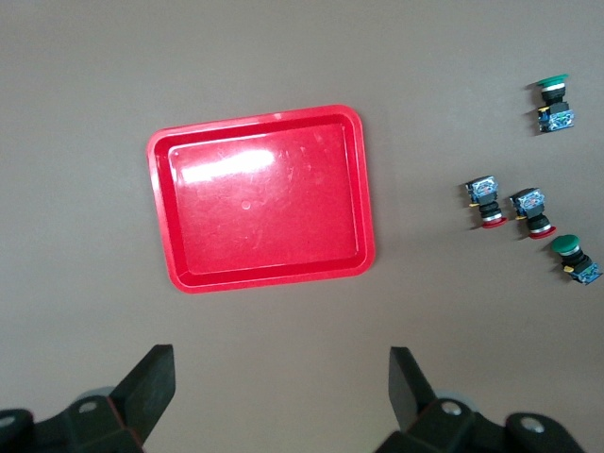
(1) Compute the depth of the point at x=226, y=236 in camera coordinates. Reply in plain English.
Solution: Looks like 605 mm.
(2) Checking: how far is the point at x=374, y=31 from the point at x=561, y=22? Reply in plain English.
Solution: Straight line: 278 mm.
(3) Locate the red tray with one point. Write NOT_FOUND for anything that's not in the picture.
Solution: x=264, y=199
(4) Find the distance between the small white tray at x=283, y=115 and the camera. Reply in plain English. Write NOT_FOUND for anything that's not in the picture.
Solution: NOT_FOUND
